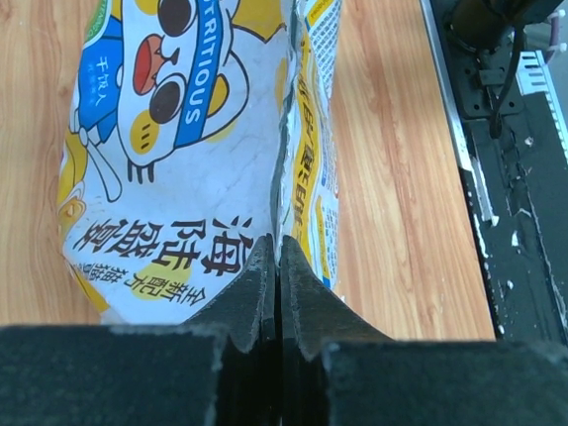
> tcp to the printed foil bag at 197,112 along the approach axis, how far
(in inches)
around 2.9 inches
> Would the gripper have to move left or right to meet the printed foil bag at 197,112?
left
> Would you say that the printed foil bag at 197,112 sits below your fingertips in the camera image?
no
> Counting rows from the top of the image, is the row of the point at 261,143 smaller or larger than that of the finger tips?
smaller
